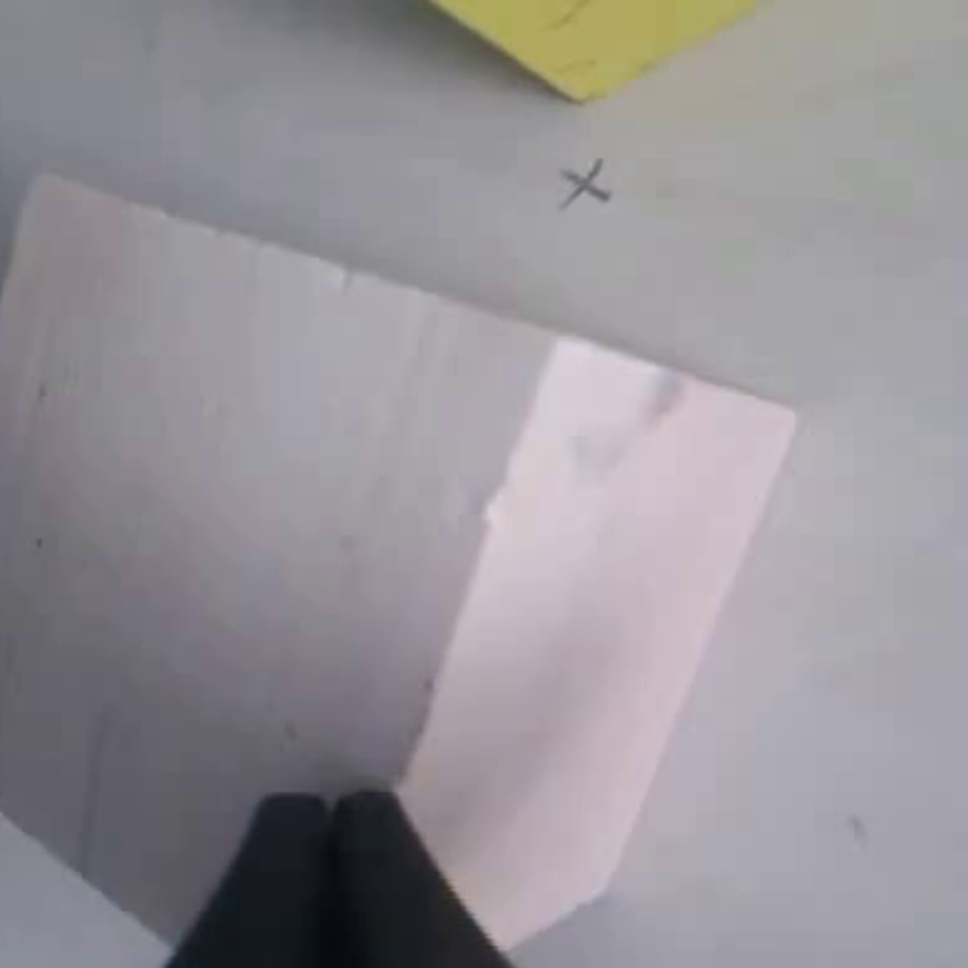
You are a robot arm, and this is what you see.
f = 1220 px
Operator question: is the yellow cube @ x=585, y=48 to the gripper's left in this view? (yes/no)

no

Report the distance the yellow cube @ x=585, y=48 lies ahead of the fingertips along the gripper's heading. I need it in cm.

Estimated 9.1 cm.

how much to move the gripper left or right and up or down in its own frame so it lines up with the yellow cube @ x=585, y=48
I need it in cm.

Shift 3.9 cm right and 7.9 cm up.

